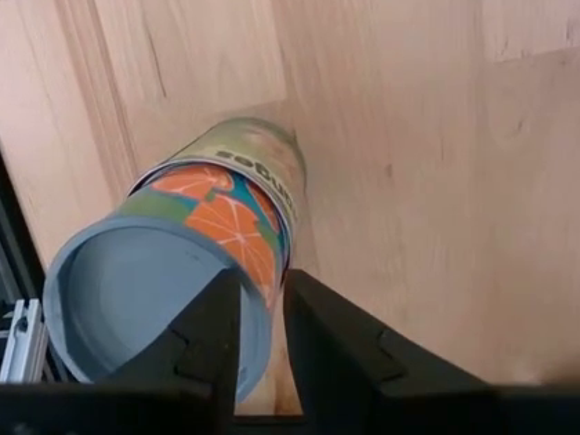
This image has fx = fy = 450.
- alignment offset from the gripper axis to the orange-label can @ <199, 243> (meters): left by 0.017 and up by 0.011
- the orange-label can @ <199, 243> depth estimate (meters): 0.104
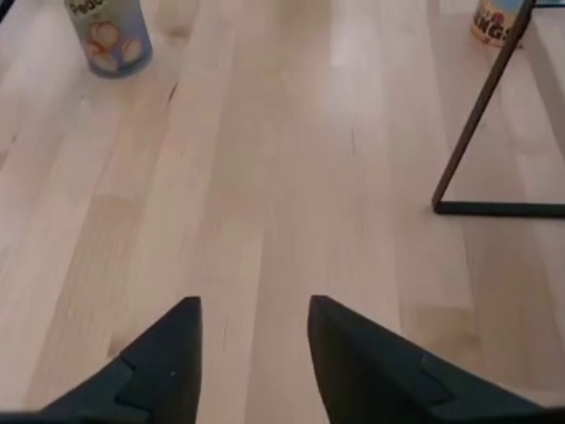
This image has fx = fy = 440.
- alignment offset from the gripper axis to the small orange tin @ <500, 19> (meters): right by 0.240 and up by 0.109
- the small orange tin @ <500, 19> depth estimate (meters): 0.390
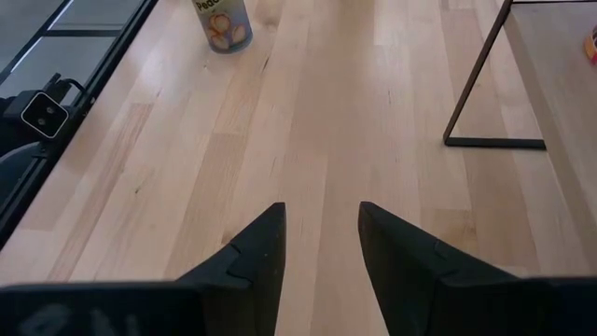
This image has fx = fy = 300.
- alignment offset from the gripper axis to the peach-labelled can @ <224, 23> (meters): left by 0.110 and up by 0.096
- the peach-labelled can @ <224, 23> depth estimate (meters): 0.400
